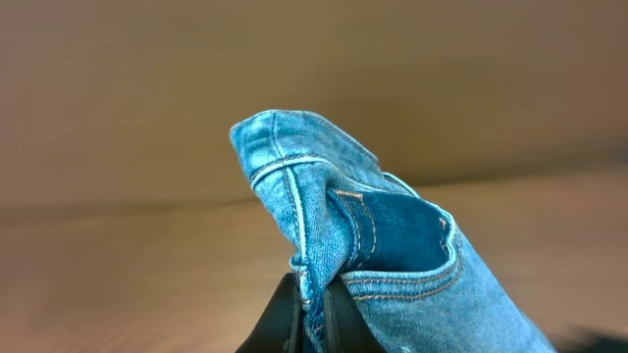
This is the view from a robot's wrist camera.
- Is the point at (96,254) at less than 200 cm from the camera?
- yes
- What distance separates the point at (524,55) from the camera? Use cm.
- about 32.2 cm
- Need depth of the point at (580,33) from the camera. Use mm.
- about 311 mm
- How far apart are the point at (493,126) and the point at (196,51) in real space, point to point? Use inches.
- about 14.9 in
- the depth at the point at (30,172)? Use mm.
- about 508 mm
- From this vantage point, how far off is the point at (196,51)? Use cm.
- about 29.9 cm
